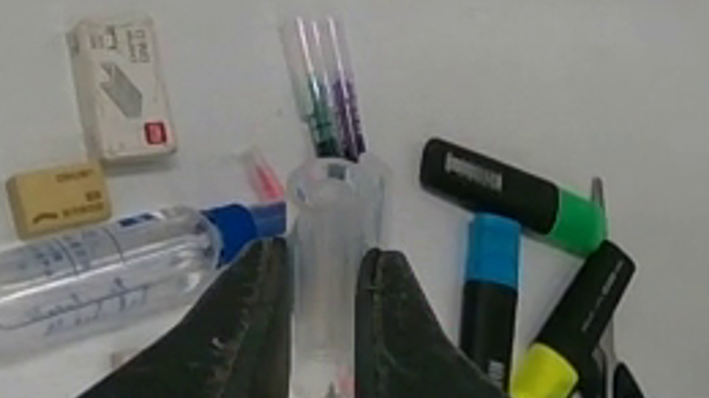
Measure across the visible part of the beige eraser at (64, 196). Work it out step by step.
Real size ≈ 3.5 cm
Edges: (9, 209), (108, 187)
Size in the image = √((108 - 9)² + (209 - 187)²) = 101 px
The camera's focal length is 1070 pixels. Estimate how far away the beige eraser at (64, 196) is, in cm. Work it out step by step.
Distance from the camera = focal length × real size / size in the image = 1070 × 3.5 / 101 = 37.1 cm
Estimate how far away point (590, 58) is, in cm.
58.6
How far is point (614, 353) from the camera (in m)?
0.527
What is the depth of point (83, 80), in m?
0.400
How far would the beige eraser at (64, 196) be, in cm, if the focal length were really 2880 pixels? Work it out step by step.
Distance from the camera = focal length × real size / size in the image = 2880 × 3.5 / 101 = 99.8 cm
